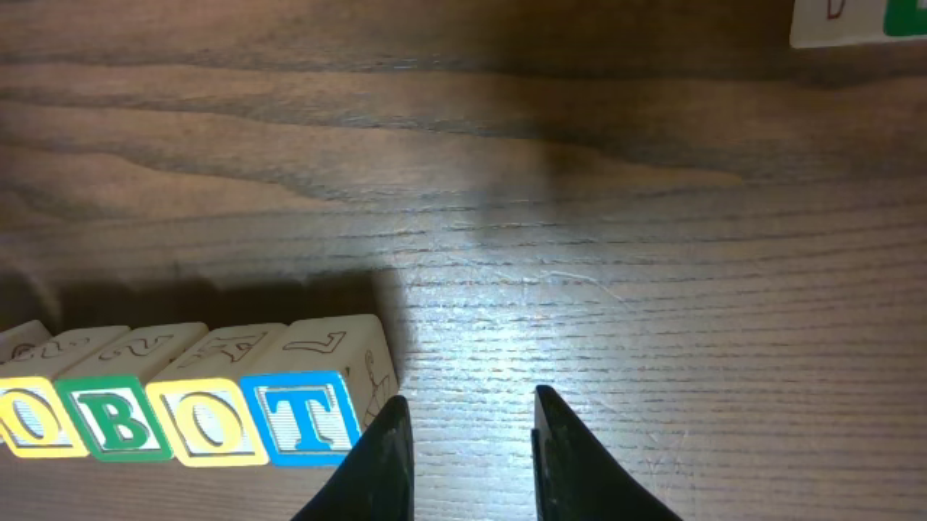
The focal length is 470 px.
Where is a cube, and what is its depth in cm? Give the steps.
Position in the image: (194, 395)
Edges: (216, 330), (216, 465)
Size in the image = 465 − 330 = 135 px
Real size ≈ 3.9 cm
Depth = focal length × real size ÷ size in the image = 470 × 3.9 ÷ 135 = 13.6 cm
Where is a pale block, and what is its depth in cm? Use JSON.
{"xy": [26, 335], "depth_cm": 15.7}
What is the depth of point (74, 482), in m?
0.196
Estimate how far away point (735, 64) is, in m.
0.105
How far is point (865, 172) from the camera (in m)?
0.108
